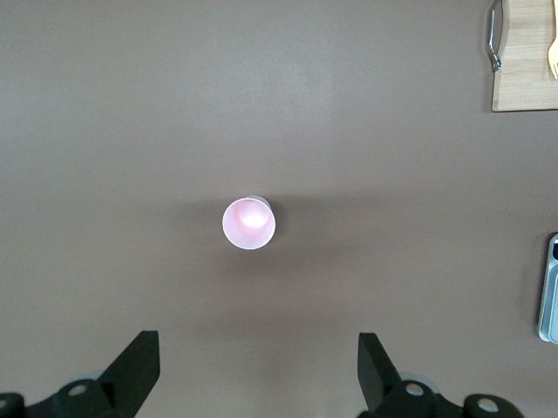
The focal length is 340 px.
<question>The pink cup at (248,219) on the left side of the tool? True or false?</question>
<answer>true</answer>
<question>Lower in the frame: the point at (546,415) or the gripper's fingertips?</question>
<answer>The point at (546,415).</answer>
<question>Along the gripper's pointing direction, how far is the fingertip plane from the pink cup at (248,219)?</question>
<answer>401 millimetres.</answer>
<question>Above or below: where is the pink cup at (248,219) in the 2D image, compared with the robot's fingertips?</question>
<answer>Above.</answer>
